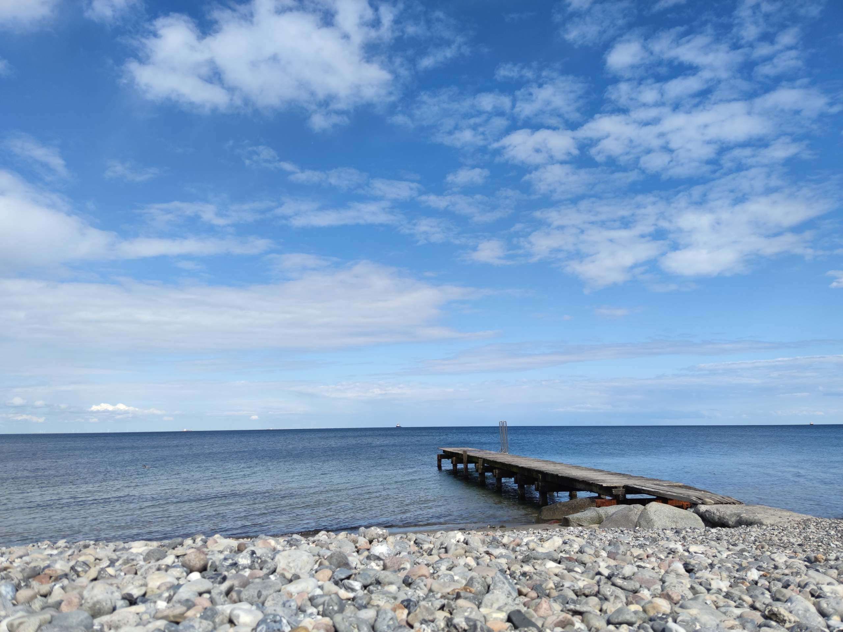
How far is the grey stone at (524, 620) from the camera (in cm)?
448.4
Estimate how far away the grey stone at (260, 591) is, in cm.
489.1
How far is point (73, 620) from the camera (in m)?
4.21
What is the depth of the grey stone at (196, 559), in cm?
582.0
